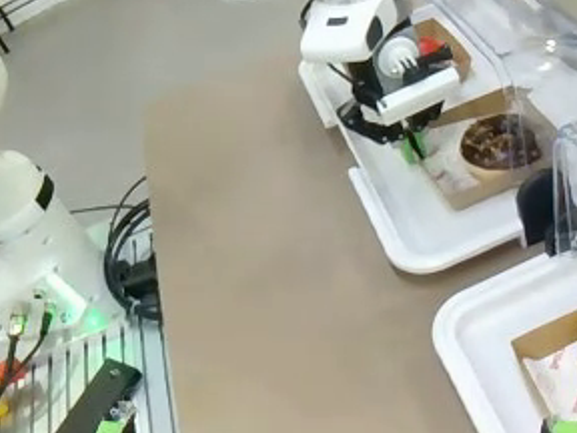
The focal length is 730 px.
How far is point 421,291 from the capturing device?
67.0cm

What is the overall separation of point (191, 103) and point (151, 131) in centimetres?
7.3

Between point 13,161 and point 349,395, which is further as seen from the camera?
point 13,161

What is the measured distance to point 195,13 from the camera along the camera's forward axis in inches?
132.67

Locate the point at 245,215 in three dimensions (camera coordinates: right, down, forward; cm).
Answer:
(-5.0, -0.1, 83.5)

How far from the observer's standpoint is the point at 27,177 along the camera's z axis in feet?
3.02

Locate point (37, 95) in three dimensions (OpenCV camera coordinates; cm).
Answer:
(-122.3, -59.1, 335.8)

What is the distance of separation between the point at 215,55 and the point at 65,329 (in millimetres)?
2154

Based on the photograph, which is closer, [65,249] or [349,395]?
[349,395]

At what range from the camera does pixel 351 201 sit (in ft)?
2.59

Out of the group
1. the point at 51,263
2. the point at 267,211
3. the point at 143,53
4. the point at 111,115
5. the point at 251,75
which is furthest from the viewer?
the point at 143,53

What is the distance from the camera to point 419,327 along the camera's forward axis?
0.64 m

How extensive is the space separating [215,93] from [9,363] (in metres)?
0.49

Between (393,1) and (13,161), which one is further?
(13,161)

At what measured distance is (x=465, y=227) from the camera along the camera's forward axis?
0.70 meters

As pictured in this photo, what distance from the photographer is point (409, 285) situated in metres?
0.68

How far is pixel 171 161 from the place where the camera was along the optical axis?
3.174 ft

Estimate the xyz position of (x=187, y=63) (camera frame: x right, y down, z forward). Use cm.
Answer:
(-43.0, -65.1, 301.6)

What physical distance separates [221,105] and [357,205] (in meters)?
0.33

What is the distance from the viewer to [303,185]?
837 mm

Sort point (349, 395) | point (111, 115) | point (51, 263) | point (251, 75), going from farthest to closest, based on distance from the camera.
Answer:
point (111, 115)
point (251, 75)
point (51, 263)
point (349, 395)

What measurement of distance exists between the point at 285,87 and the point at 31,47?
10.848ft

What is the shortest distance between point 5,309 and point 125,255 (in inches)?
7.72
